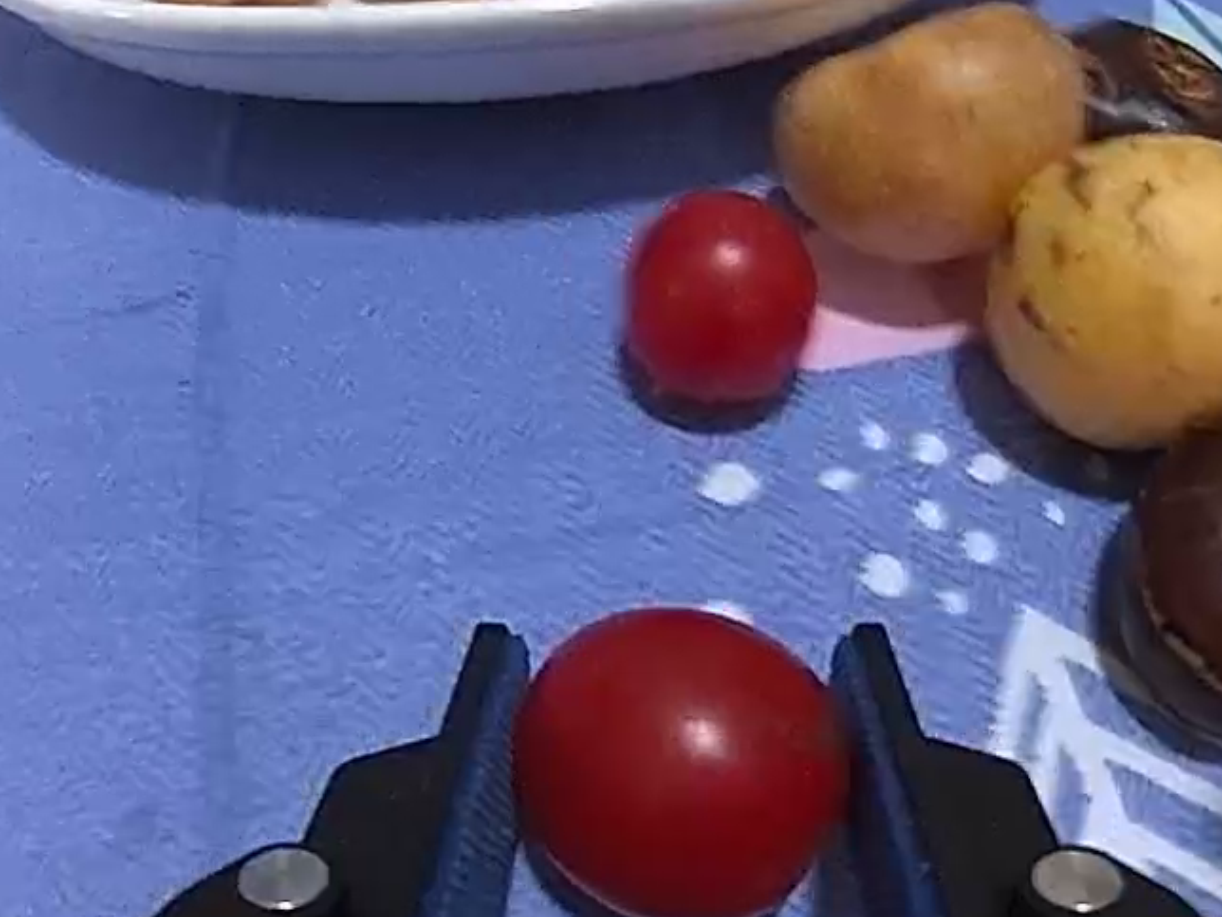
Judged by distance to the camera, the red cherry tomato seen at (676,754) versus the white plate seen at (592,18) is closer.
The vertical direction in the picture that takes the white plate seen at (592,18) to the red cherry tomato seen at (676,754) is down.
